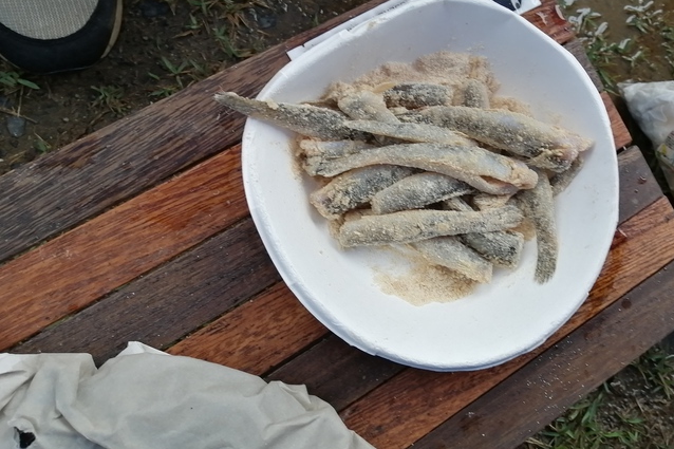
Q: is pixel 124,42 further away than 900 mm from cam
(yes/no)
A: no
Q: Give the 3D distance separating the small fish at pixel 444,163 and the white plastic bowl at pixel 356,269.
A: 72 mm
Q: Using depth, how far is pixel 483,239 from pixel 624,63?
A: 248 mm
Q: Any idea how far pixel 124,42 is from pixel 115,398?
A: 237 mm
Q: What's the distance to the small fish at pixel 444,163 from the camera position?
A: 375 mm
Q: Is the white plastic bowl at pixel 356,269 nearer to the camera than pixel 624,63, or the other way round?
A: the white plastic bowl at pixel 356,269
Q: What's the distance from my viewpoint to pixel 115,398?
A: 364 mm
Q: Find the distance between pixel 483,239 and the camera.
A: 382 mm
